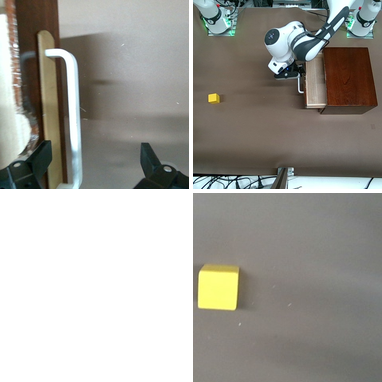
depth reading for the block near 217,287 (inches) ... 15
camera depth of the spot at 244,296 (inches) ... 17
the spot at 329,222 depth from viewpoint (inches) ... 17
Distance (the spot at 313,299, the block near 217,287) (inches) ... 6
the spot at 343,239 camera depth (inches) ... 17
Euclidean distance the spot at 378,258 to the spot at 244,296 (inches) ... 7
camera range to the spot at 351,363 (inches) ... 19
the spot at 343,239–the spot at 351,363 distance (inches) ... 7
